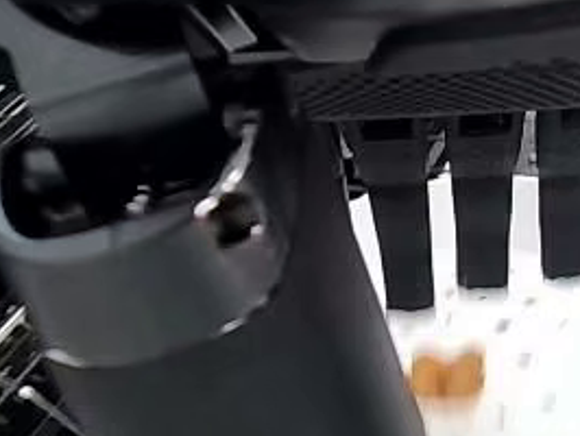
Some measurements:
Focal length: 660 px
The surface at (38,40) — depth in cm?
I'd estimate 6.0 cm.
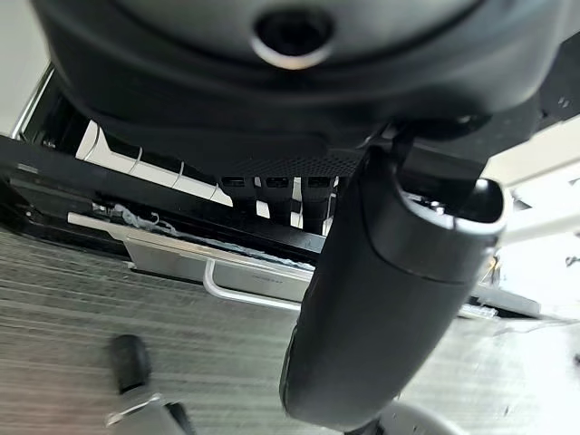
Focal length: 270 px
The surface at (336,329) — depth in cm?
I'd estimate 8.2 cm.
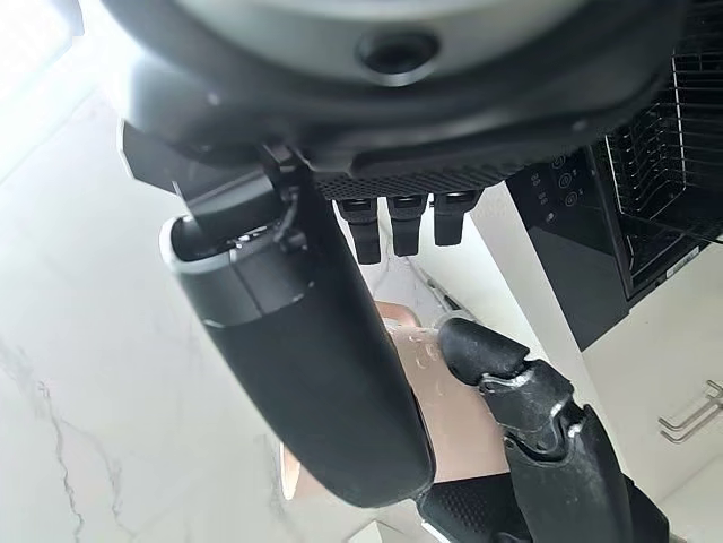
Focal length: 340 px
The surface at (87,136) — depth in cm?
I'd estimate 62.6 cm.
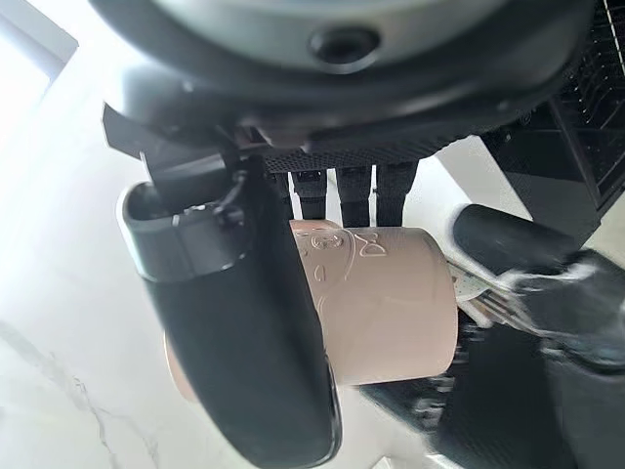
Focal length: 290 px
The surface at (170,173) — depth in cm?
I'd estimate 6.0 cm.
